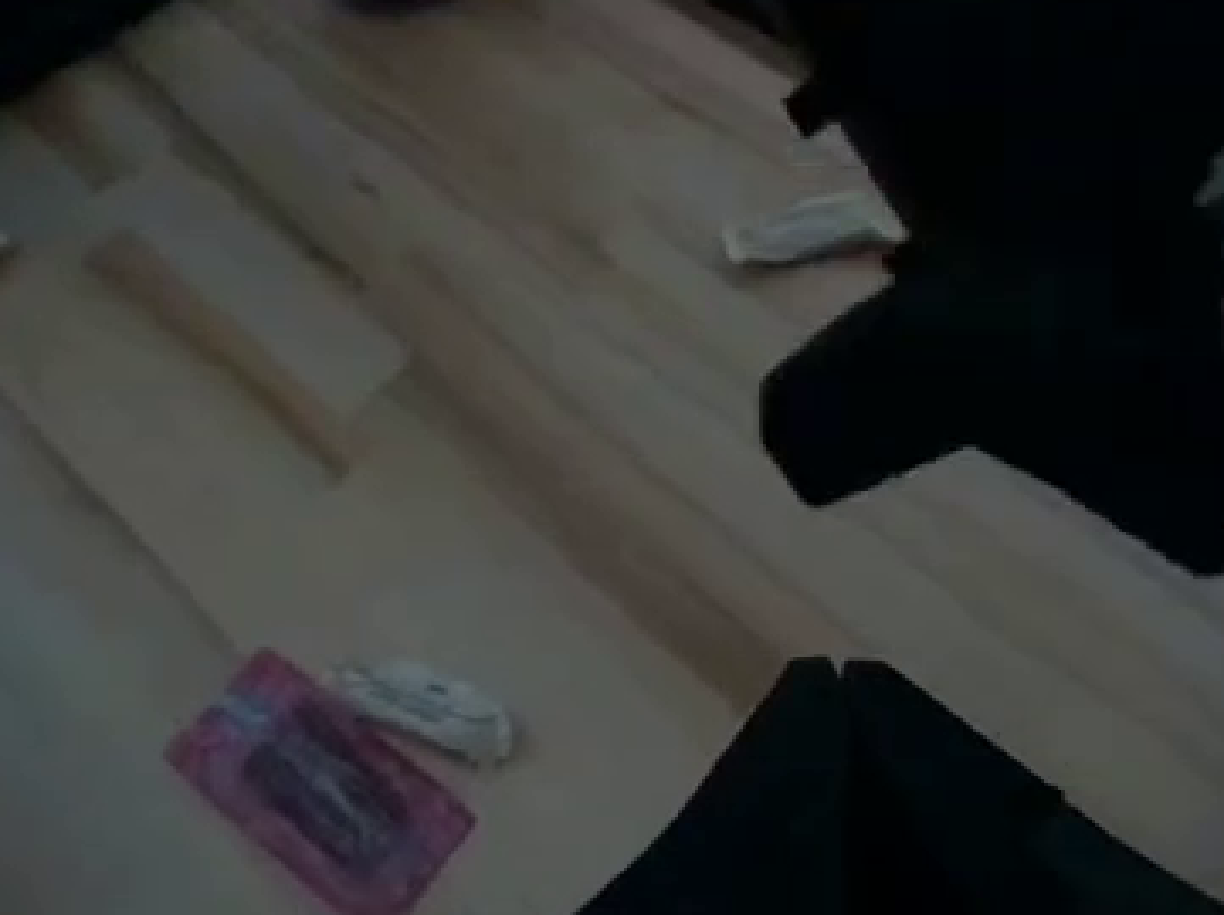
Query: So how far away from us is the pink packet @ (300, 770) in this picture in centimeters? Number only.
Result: 39.8
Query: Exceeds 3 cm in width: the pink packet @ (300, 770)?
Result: Yes.
